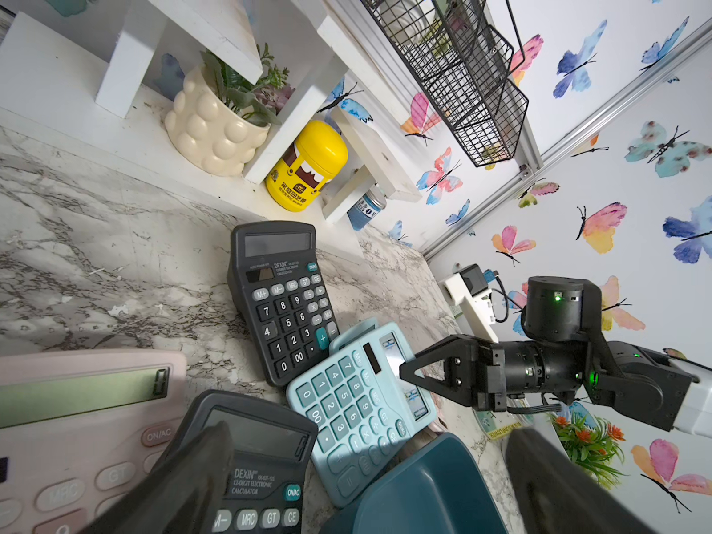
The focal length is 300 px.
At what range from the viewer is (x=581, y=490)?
6.3 cm

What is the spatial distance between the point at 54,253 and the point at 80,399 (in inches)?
4.75

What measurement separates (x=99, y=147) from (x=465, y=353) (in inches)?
15.56

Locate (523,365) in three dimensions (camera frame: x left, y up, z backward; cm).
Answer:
(-17.2, -9.5, -29.9)

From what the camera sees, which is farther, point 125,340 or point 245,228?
point 245,228

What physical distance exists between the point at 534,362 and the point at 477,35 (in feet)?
1.565

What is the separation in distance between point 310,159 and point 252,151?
0.074 meters

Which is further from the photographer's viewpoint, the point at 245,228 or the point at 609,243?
the point at 609,243

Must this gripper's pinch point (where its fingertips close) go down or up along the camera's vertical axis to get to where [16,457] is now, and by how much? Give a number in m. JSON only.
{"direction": "down", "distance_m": 0.032}

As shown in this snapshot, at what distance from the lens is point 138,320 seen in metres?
0.243

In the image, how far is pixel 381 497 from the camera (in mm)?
314

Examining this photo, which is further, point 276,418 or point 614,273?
point 614,273

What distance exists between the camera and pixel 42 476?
5.92 inches

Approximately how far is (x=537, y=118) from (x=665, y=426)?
2.230 ft

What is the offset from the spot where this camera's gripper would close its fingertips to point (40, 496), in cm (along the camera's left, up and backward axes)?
(15.5, -5.1, -5.3)

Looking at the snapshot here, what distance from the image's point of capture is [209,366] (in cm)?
26.4

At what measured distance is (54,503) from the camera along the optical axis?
0.491 feet

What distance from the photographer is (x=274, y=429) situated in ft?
0.719

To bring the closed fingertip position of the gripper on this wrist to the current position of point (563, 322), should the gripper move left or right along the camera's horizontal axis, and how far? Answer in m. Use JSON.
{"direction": "right", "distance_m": 0.204}

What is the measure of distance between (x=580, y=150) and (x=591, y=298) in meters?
0.700

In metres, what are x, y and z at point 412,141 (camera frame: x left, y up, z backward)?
(-0.122, 0.250, -0.643)

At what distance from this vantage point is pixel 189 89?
13.05 inches

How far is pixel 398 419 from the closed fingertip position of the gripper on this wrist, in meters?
0.245

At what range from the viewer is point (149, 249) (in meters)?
0.284

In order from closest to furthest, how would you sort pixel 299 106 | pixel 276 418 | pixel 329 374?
pixel 276 418 → pixel 329 374 → pixel 299 106

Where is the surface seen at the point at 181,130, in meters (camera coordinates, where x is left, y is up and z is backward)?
(0.195, 0.143, -0.347)

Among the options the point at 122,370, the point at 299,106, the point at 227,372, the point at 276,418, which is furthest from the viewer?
the point at 299,106
